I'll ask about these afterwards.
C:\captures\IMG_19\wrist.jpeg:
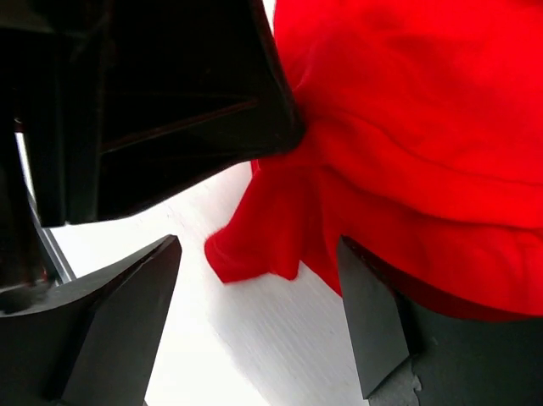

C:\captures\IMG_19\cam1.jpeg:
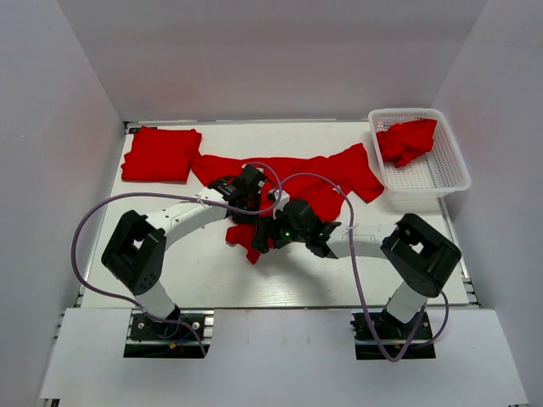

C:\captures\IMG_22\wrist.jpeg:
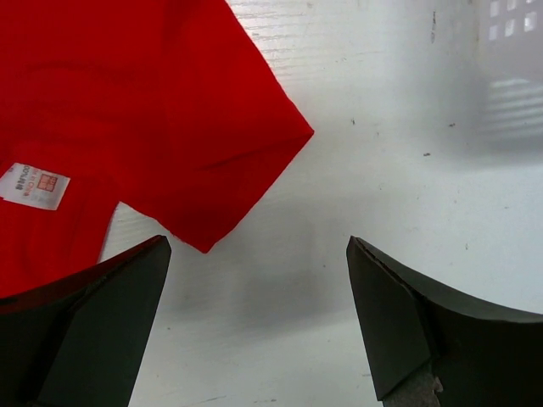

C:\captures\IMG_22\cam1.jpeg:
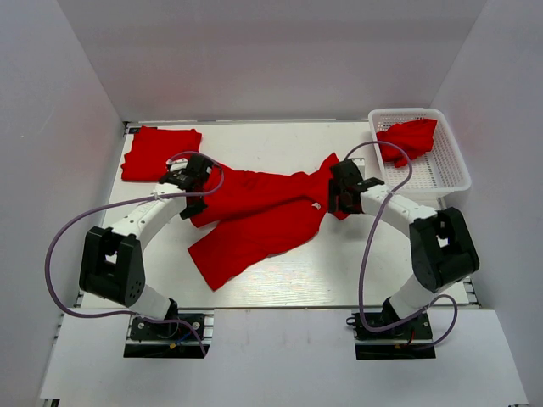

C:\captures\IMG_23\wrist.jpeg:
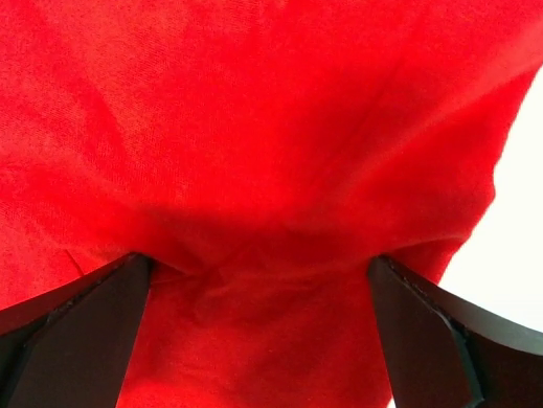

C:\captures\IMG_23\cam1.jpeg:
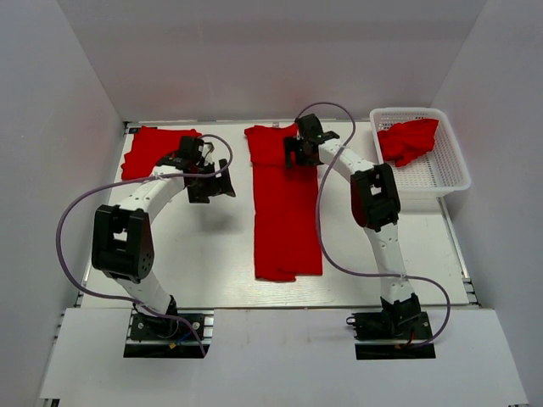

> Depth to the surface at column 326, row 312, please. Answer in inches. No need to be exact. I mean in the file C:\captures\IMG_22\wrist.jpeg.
9 inches
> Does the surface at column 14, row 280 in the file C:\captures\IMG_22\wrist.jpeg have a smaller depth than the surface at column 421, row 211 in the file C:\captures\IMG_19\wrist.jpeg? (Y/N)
N
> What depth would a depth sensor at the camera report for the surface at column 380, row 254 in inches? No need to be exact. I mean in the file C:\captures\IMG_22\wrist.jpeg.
5 inches
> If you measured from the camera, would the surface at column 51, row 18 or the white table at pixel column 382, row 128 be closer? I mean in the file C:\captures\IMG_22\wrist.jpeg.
the surface at column 51, row 18
